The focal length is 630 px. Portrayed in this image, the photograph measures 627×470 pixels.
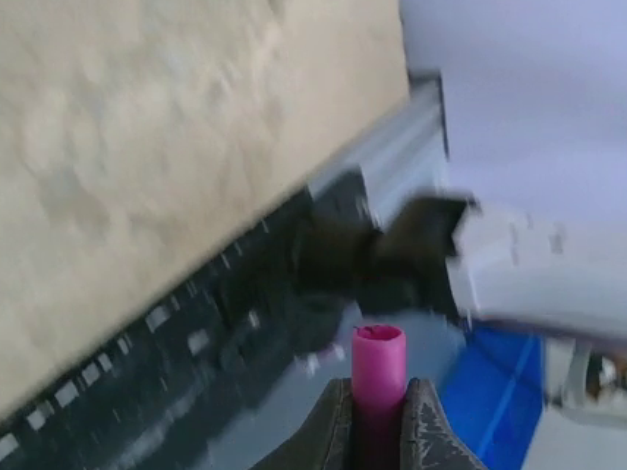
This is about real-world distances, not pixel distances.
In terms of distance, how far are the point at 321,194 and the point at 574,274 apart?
0.787ft

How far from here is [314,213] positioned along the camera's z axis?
1.744 feet

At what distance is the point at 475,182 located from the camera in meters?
0.749

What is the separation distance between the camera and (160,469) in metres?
0.414

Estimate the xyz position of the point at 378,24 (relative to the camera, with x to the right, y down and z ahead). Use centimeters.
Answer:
(6.3, -19.6, 60.2)

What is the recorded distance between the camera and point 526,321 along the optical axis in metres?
0.399

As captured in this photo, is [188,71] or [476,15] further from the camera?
[476,15]

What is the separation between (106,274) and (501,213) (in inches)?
9.90

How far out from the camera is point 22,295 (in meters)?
0.340

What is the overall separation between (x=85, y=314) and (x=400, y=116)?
39.4 centimetres

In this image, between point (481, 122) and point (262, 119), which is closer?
point (262, 119)

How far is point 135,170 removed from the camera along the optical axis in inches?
15.32

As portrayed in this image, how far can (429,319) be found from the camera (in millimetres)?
749

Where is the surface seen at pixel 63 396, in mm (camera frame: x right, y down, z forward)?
(-132, 88, 360)

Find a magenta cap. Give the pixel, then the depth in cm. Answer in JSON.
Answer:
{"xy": [378, 368], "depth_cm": 11.9}

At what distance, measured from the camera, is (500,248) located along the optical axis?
398 millimetres

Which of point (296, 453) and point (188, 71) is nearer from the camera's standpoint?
point (296, 453)

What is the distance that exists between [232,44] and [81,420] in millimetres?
254
